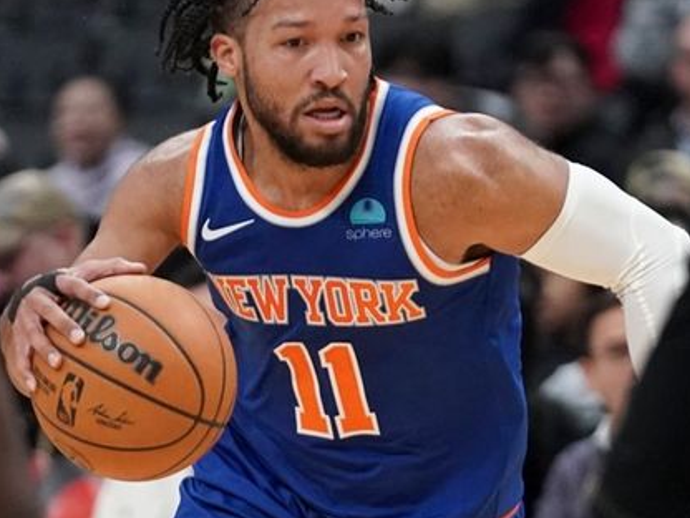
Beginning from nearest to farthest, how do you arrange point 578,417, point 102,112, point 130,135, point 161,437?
1. point 161,437
2. point 578,417
3. point 102,112
4. point 130,135

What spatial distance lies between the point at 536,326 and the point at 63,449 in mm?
5536

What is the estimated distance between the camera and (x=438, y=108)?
936 cm

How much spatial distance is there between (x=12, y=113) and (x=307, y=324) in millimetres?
15860

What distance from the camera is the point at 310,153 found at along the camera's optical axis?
917 centimetres

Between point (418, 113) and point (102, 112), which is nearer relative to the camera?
point (418, 113)

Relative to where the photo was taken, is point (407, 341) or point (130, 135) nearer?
point (407, 341)

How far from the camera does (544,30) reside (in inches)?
807

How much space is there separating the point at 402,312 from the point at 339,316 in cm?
14

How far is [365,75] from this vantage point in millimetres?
9249

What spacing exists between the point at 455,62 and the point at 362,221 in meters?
10.8

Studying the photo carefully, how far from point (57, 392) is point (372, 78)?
1289 millimetres

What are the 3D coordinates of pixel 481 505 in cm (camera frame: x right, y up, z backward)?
(30, -54, -940)

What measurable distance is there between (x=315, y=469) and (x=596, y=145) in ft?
26.9

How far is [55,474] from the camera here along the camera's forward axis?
1286 cm

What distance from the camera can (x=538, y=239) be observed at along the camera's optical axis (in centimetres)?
900

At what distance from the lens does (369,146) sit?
363 inches

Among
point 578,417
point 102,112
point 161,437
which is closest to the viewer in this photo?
point 161,437

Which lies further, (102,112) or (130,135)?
(130,135)

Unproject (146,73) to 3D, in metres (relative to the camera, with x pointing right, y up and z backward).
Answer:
(-1.12, 1.05, -24.10)

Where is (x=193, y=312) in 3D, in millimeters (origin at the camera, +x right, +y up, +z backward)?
(-309, -110, -8663)

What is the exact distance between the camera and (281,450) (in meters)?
9.47

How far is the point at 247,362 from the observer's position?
9.58m
